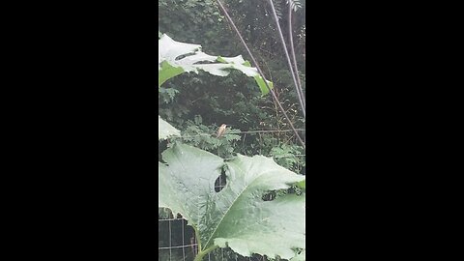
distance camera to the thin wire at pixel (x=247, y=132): 484.0 centimeters
